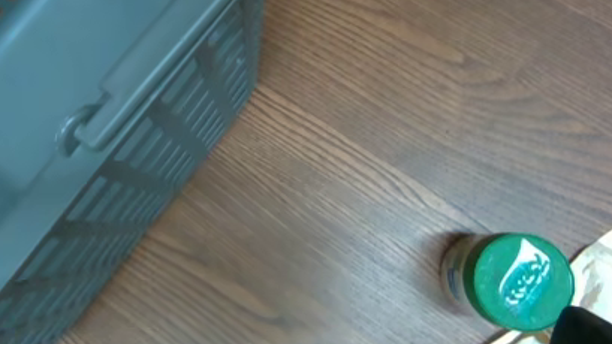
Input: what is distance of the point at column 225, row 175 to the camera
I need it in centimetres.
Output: Looks like 43.6 centimetres.
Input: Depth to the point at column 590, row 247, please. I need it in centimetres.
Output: About 42.9 centimetres from the camera.
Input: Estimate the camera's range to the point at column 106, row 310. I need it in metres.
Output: Depth: 0.416 metres.
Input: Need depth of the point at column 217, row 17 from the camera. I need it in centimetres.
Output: Estimated at 20.0 centimetres.
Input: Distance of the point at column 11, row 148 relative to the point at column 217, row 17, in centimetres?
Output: The distance is about 30.4 centimetres.
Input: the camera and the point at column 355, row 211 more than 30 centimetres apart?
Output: Yes
